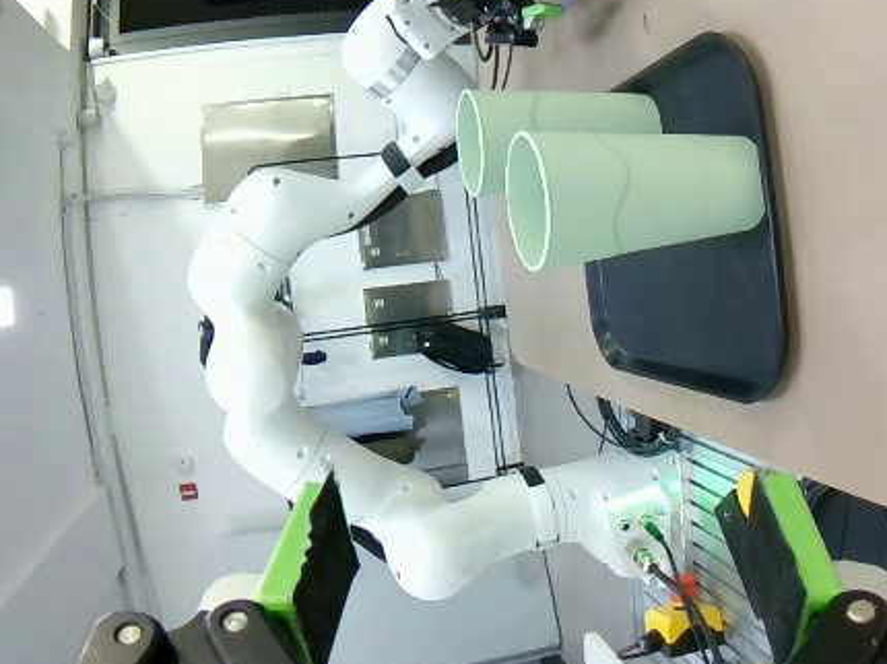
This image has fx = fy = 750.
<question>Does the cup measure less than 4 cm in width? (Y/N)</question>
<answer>N</answer>
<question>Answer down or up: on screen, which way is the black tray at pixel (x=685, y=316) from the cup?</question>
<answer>Down</answer>
